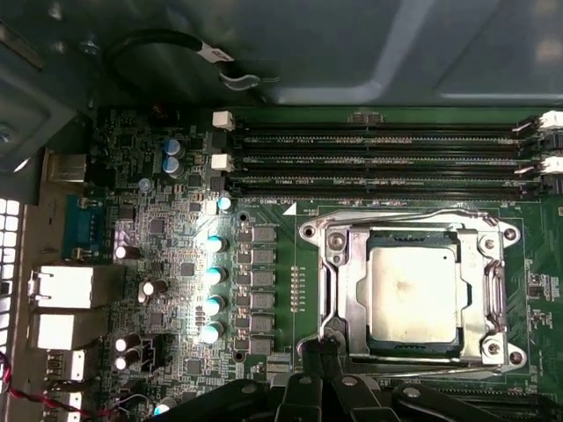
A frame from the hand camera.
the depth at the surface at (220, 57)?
Approximately 13.8 centimeters.
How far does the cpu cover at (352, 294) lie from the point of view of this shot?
Approximately 15.8 centimeters.
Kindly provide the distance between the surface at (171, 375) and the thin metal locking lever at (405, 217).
Approximately 13.4 centimeters.
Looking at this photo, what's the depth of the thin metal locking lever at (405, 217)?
Approximately 16.4 centimeters.
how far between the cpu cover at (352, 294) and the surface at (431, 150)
Approximately 7.9 centimeters.
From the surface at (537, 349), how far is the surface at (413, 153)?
Approximately 10.6 centimeters.
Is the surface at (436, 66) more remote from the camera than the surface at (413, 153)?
Nope.
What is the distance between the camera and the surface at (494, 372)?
Approximately 15.5 centimeters.
